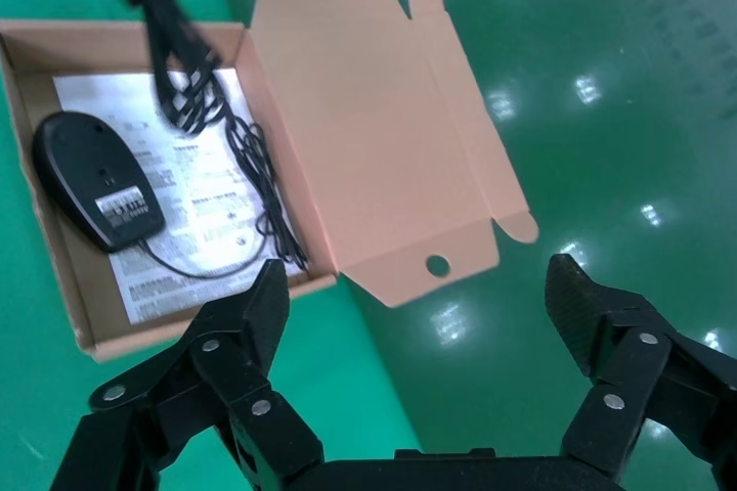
Operator: Estimate how far from the lens the box seen at <13, 103> is.
Robot: 315mm.
Operator: Find the true width of the mouse seen at <94, 188>.
Robot: 64mm.
Operator: The lid seen at <417, 277> from the box seen at <13, 103>, distance?
Robot: 332mm.
Operator: Depth check: which is nearer the camera, the mouse seen at <94, 188> or the lid seen at <417, 277>?
Robot: The mouse.
